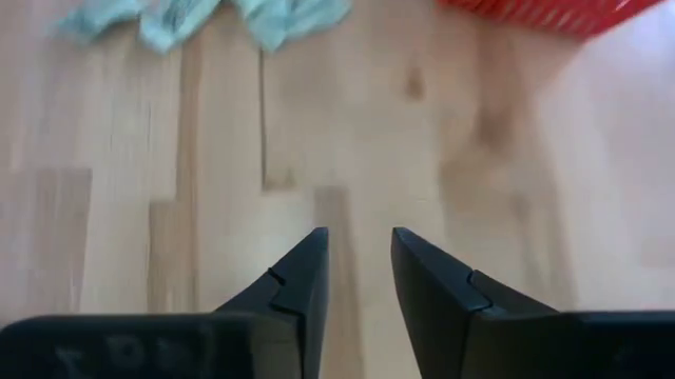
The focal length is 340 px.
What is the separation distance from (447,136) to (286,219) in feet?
0.301

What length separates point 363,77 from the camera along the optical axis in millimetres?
184

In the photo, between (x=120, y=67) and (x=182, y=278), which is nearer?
(x=182, y=278)

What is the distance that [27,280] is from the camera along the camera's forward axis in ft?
0.532

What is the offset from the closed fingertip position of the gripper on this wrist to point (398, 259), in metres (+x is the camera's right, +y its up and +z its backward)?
(0.007, -0.001, 0.014)

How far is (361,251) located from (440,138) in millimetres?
70

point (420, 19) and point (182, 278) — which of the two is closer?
point (182, 278)

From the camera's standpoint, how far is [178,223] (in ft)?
0.550

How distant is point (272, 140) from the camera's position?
17.7 cm

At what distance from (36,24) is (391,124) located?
0.209 m

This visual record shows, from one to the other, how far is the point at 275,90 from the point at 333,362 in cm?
13.7

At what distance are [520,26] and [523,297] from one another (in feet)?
0.597

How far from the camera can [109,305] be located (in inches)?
6.26

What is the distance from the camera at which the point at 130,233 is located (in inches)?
6.57

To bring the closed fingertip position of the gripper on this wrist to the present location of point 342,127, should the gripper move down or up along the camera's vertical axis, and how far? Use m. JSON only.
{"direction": "up", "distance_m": 0.049}

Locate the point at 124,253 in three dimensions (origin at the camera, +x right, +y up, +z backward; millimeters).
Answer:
(-101, -32, -165)

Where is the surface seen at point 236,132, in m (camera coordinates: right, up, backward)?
(-0.051, 0.029, -0.178)

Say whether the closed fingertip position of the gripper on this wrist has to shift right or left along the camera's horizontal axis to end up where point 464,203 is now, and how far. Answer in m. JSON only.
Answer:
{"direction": "right", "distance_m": 0.053}

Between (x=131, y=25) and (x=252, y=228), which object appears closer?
(x=252, y=228)

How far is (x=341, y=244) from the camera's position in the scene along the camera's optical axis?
0.164 m

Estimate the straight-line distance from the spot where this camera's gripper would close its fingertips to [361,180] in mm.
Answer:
66

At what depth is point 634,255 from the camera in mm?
161

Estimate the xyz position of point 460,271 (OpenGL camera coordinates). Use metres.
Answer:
(0.027, -0.018, -0.073)

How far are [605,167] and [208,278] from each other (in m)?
0.203

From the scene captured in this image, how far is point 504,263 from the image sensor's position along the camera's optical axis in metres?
0.161
